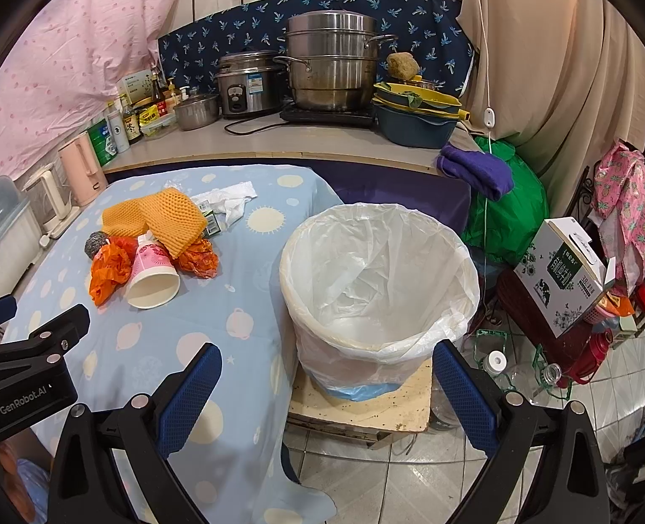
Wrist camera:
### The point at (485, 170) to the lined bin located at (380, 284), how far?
~13.2in

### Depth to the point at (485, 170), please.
~17.6in

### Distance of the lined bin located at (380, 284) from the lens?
~19.1in

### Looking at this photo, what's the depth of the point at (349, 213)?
~15.6in

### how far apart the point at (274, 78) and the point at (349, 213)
~27.8in

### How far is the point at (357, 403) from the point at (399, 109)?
~24.4in

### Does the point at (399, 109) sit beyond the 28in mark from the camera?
nope

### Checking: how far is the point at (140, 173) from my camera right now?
~25.5in

